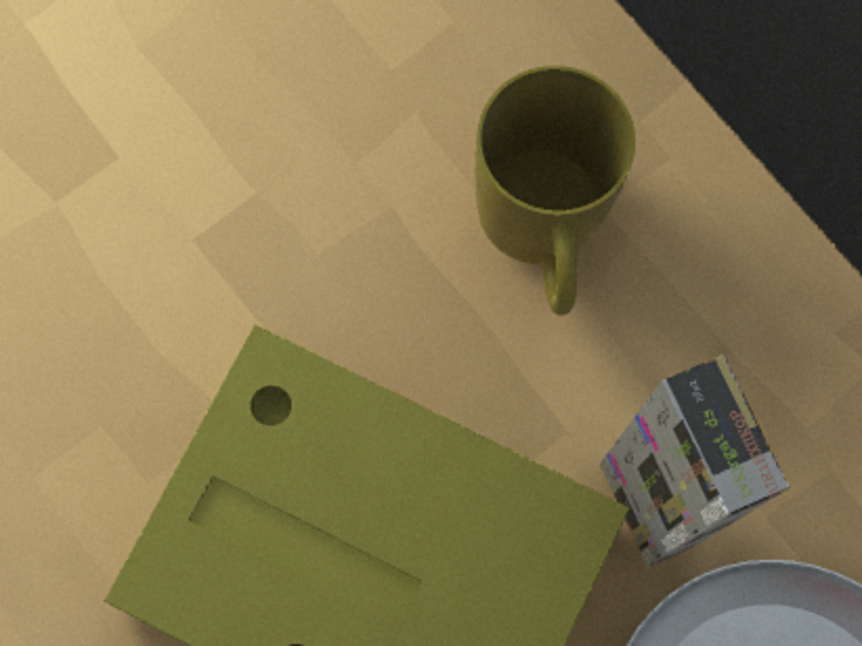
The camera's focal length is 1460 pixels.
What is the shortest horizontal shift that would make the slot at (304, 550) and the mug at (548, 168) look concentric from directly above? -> 220 mm
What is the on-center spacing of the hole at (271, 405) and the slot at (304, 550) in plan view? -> 70 mm
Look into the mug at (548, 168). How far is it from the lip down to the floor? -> 87 mm
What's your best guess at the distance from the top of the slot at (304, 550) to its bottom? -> 3 mm
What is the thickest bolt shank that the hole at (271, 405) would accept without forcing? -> 19 mm
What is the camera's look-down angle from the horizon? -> 74 degrees
